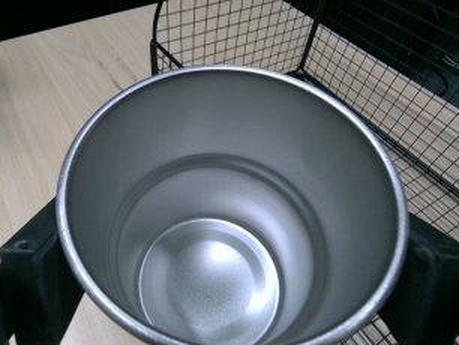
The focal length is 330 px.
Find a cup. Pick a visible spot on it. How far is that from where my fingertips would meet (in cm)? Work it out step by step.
Where the fingertips would meet: at (211, 198), depth ≈ 11.2 cm
Cup: at (228, 225), depth ≈ 11.9 cm
Ahead = object depth - fingertip depth = 11.9 - 11.2 = 0.7 cm
Right of the fingertips ≈ 0.7 cm
Down from the fingertips ≈ 1.0 cm
Total distance = √(ahead² + right² + down²) = √(0.7² + 0.7² + 1.0²) = 1.4 cm
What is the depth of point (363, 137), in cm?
7.5
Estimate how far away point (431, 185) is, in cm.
31.4
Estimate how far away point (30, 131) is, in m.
0.35
